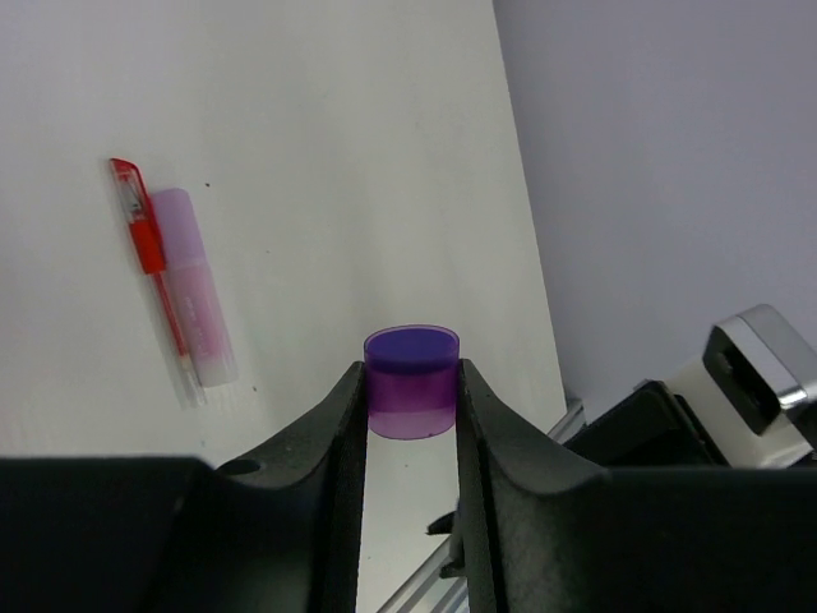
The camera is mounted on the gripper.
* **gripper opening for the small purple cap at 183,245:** 2 cm
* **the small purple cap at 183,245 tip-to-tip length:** 4 cm
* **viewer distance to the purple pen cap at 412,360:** 13 cm
